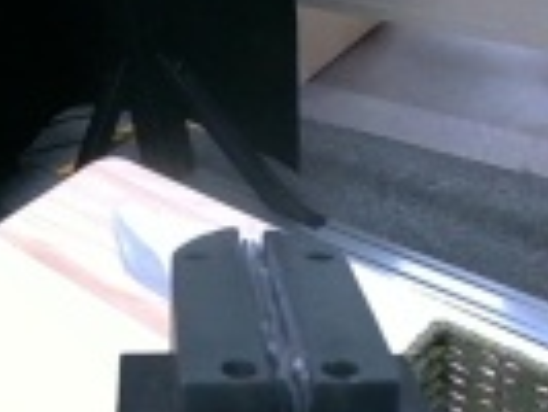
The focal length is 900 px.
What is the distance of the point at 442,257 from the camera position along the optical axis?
5.287 feet

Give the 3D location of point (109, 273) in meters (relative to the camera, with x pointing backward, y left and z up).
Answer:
(-0.644, 0.121, -0.050)

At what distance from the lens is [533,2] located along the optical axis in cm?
161.1

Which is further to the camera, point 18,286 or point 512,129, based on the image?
point 512,129

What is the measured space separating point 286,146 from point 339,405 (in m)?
1.586

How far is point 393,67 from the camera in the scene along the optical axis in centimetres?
216.1

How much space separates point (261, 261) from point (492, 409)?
31.7 centimetres

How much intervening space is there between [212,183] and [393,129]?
403 mm

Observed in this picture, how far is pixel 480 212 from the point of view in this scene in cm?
169.2

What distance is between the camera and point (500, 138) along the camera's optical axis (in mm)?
1870

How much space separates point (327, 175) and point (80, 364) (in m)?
1.360

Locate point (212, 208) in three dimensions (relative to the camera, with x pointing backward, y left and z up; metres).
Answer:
(-0.694, 0.049, -0.002)

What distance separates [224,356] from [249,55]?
1531 mm

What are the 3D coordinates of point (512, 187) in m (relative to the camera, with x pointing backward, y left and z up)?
(-1.735, -0.439, 0.032)

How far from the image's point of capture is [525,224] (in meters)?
1.645

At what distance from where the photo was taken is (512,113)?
193.3 cm

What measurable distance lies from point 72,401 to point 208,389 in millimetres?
474

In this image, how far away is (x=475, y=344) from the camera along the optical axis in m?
0.392

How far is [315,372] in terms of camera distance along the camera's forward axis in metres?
0.082
